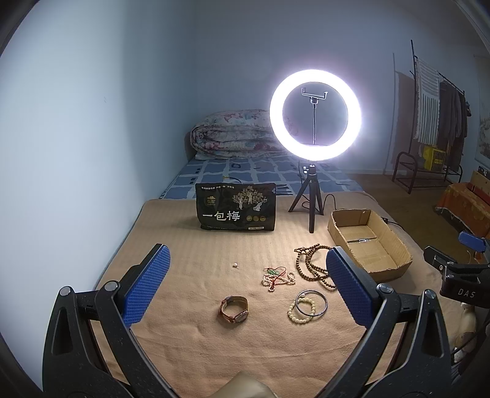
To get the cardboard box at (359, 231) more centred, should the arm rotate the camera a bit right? Yes.
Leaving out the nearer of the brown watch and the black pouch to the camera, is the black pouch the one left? Yes.
